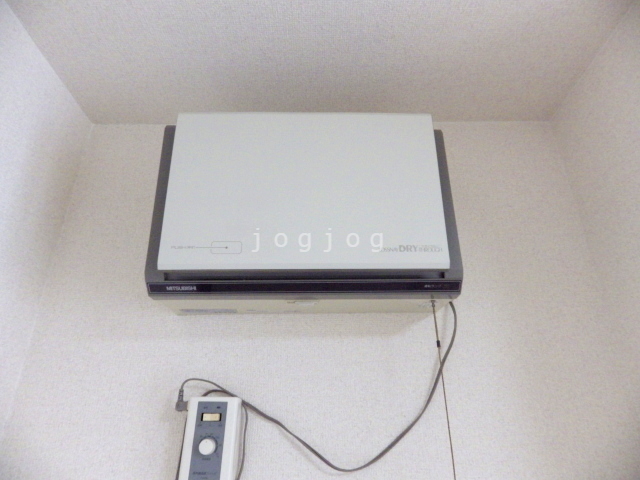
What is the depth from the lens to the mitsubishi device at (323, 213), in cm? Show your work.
Edges: (150, 223), (457, 223)
Real size across the line of sight: about 40.4 cm
Size in pixels = 457 - 150 = 307 px
Focal length: about 410 px
Depth = focal length * real size / size in pixels = 410 * 40.4 / 307 = 54.0 cm
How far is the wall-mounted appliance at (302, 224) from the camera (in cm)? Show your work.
Edges: (151, 215), (454, 213)
Real size across the line of sight: about 39.9 cm
Size in pixels = sqrt((454 - 151)^2 + (215 - 213)^2) = 303 px
Depth = focal length * real size / size in pixels = 410 * 39.9 / 303 = 54.0 cm
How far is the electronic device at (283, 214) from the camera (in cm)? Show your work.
Edges: (151, 214), (454, 210)
Real size across the line of sight: about 39.9 cm
Size in pixels = sqrt((454 - 151)^2 + (214 - 210)^2) = 303 px
Depth = focal length * real size / size in pixels = 410 * 39.9 / 303 = 54.0 cm
